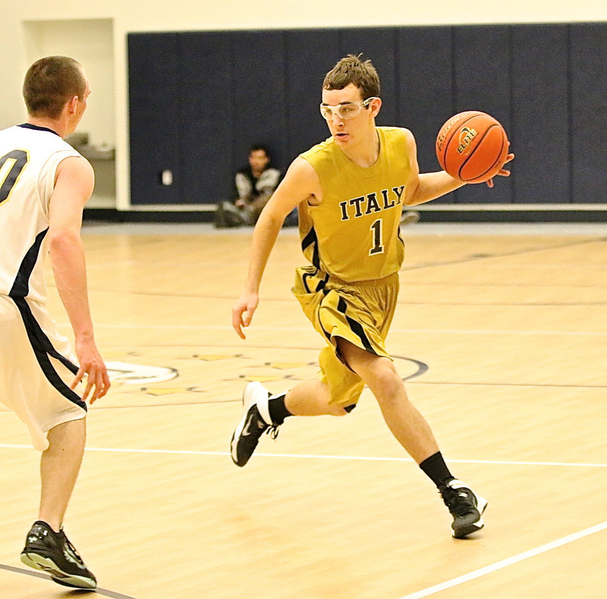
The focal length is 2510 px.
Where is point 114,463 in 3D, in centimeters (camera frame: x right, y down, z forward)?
(-75, 65, 999)

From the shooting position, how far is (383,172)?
8.65m

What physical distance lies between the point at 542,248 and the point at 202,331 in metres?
10.7

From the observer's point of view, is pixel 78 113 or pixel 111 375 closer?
pixel 78 113

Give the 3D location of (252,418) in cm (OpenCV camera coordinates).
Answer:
(-19, 45, 955)

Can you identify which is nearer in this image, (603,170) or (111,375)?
(111,375)

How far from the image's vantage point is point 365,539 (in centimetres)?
788

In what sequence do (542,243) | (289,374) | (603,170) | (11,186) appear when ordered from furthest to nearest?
1. (603,170)
2. (542,243)
3. (289,374)
4. (11,186)

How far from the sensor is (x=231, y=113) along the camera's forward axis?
35500 millimetres

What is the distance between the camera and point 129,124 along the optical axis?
36.3 meters

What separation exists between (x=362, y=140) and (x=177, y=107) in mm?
27404

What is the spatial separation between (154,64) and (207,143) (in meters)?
1.37

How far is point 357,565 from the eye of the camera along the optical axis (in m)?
7.37

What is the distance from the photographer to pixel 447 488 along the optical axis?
8.06 m

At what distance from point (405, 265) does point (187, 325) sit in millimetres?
7195

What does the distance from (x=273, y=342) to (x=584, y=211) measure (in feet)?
59.7

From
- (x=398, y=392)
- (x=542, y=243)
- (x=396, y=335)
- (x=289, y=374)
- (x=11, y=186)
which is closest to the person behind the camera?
(x=11, y=186)

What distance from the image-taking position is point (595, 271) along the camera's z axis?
22.5 m

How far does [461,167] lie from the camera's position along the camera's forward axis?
8.99 metres

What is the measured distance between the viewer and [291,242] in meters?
29.9

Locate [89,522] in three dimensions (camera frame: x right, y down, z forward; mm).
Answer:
(-712, 741, 8344)

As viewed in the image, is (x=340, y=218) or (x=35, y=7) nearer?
(x=340, y=218)

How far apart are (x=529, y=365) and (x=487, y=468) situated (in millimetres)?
4434
